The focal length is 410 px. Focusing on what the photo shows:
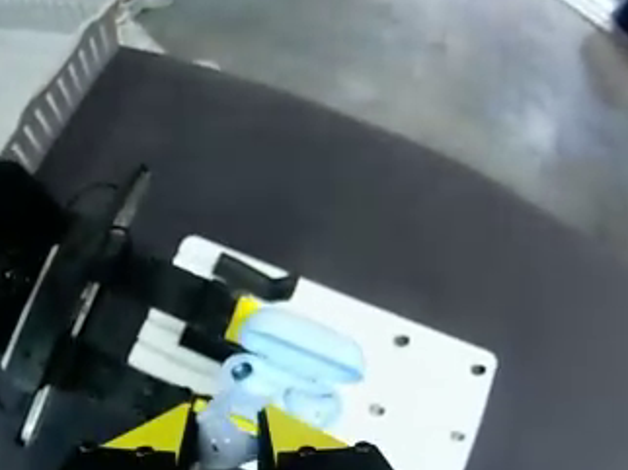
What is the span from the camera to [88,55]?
1.127ft

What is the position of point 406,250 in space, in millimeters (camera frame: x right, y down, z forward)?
(83, 13, 364)

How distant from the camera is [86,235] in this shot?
14.6 cm

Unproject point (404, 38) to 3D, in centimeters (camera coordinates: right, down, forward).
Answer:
(38.5, -78.1, 149.5)

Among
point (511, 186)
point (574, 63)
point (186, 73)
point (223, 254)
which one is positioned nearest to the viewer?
point (223, 254)

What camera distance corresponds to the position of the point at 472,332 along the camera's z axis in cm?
34.7

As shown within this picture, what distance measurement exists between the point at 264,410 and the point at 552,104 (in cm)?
186.8

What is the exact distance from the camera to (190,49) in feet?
4.35

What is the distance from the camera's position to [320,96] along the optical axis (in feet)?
4.32

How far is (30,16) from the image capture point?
1.231 feet

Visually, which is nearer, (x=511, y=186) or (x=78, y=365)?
(x=78, y=365)

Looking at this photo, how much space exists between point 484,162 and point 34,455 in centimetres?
142.2

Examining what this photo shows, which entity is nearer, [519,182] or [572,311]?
[572,311]

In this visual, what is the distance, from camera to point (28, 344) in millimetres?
125

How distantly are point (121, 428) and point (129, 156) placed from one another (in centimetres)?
24.3

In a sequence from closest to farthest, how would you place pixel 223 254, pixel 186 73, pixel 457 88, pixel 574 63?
pixel 223 254 → pixel 186 73 → pixel 457 88 → pixel 574 63

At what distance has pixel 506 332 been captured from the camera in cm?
35.2

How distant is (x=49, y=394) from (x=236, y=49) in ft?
4.67

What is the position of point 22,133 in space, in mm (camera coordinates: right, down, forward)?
(-249, -95, 288)

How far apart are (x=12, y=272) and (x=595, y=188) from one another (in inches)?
71.24

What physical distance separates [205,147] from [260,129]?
5.5 centimetres

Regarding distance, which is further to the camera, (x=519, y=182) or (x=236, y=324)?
(x=519, y=182)

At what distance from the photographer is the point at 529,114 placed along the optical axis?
145.8cm
